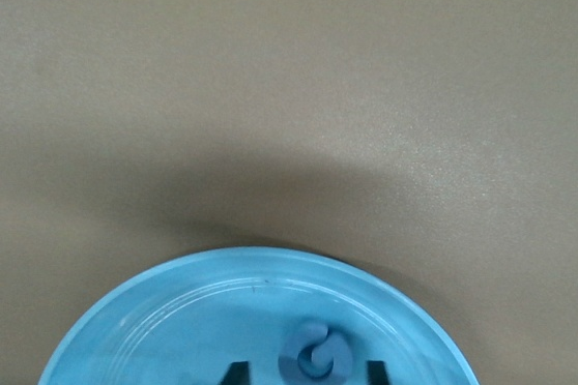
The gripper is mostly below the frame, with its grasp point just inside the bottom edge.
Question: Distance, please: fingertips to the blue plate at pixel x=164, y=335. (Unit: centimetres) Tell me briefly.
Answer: Distance is 7.0cm.

